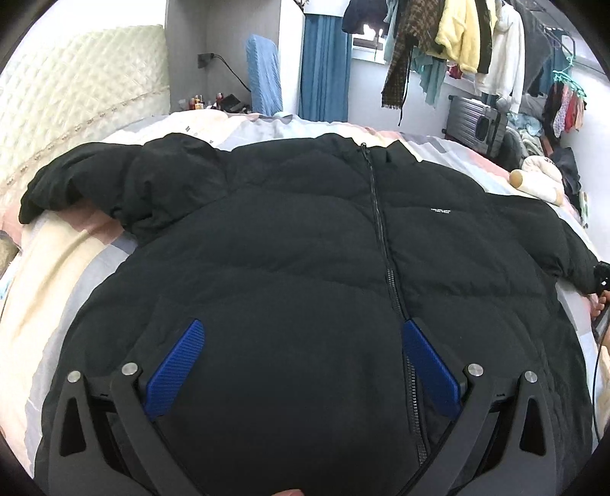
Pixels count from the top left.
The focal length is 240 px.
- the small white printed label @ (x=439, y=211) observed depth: 28.9 centimetres.
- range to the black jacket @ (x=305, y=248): 21.4 centimetres.
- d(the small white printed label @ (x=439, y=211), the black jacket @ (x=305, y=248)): 21.2 centimetres.
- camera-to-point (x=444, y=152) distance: 57.2 centimetres.
